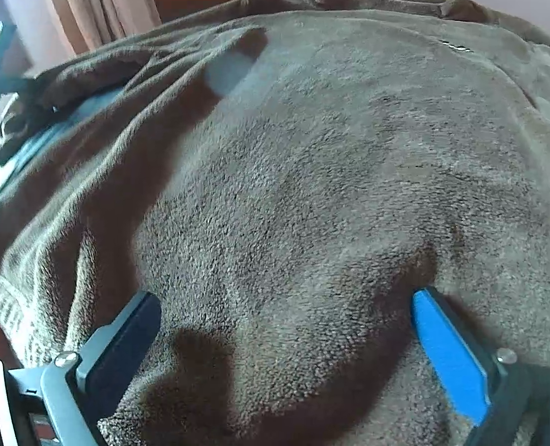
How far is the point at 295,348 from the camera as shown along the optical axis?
9.9 centimetres

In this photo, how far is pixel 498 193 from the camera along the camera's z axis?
120 mm

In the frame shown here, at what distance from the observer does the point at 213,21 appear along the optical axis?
401 mm

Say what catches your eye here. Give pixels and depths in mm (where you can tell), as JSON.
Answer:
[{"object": "raised sleeve", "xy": [92, 75], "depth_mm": 326}, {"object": "ribbed hem", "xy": [7, 304]}, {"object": "tan fleece sweater", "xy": [341, 165], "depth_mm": 157}]

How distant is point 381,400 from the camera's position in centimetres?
8.8

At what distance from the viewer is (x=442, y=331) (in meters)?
0.082

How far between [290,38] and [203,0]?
147.5cm

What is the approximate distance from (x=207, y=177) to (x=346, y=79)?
12.8cm

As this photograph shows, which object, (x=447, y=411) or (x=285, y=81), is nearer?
(x=447, y=411)

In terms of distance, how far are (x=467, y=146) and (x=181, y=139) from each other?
180 mm

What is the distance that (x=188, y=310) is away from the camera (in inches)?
4.80

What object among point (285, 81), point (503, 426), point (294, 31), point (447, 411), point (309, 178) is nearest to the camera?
point (503, 426)

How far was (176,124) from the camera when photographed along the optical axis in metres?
0.206

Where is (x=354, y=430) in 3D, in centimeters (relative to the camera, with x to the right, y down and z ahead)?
(2.5, 6.9, 8.3)

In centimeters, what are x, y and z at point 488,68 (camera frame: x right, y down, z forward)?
(18.2, -13.1, 19.2)

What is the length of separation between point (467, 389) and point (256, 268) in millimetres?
92

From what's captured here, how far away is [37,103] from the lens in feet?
1.060

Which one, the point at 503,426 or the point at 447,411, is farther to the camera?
the point at 447,411
